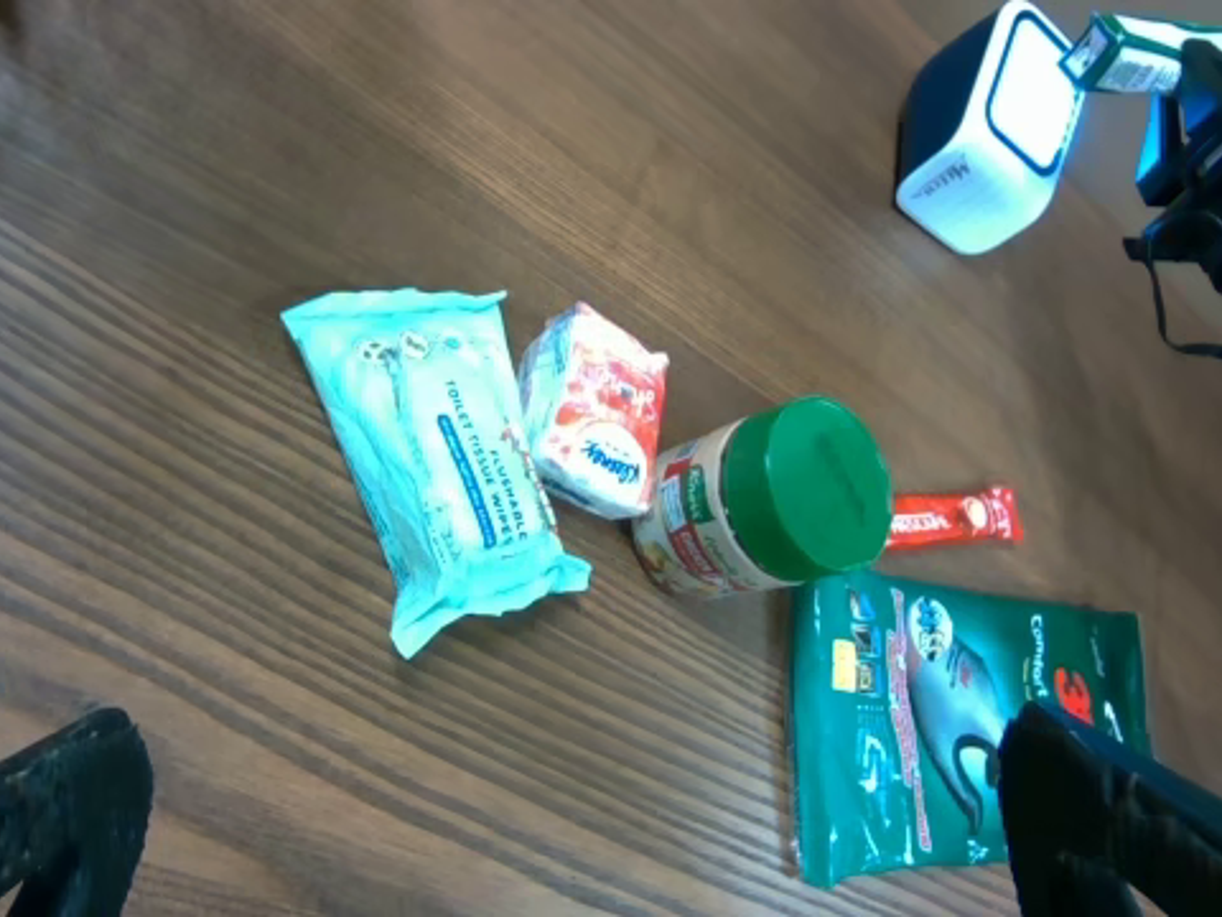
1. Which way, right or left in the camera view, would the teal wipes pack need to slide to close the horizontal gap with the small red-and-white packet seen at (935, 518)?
Right.
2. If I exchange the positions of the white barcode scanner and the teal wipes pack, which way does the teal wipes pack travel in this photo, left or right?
Right.
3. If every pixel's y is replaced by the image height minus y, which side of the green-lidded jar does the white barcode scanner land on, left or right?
Right.
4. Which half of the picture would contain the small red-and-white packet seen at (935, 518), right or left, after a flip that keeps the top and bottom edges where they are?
Left.
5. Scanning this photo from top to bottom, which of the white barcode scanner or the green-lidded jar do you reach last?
The green-lidded jar.
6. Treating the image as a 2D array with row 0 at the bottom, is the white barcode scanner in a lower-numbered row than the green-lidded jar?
No.
